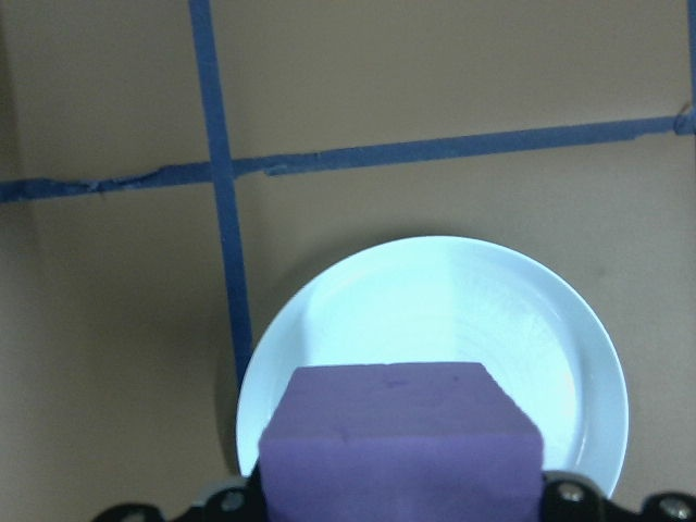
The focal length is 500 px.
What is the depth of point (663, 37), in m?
0.251
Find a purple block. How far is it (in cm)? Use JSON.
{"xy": [419, 440], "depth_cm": 11.4}
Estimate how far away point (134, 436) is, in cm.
25.9
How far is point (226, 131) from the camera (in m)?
0.246
